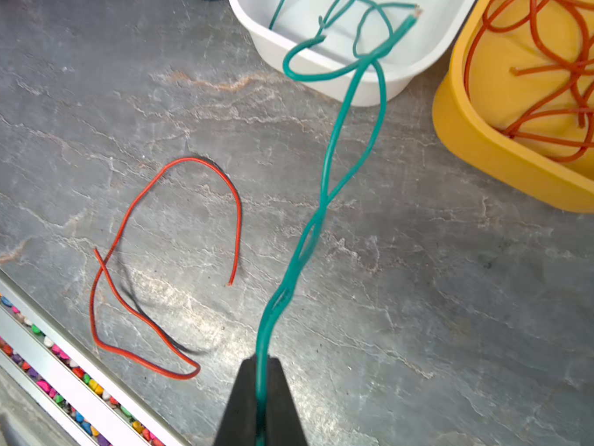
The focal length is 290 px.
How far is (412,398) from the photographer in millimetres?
240

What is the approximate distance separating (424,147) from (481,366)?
0.519 ft

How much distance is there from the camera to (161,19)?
271 mm

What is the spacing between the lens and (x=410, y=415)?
239 mm

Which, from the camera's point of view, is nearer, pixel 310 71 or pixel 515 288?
pixel 310 71

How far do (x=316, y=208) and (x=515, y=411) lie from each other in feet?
0.633

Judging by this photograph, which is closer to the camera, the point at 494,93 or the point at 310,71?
the point at 310,71

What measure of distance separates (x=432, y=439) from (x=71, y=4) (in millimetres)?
501

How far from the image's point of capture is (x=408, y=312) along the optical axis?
0.801 ft

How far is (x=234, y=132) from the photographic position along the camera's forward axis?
259 mm

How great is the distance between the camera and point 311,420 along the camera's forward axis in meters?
0.240

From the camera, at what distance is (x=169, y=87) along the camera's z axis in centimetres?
26.5

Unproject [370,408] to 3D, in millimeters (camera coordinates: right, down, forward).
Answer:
(53, 130, 240)

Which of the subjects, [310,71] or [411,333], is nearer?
[310,71]

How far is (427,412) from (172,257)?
0.229 meters

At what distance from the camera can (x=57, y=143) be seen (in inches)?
10.44

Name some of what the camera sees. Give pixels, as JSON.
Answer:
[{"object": "green cable", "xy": [324, 202]}]

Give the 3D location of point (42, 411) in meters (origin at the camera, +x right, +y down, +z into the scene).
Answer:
(-0.233, 0.161, 0.248)
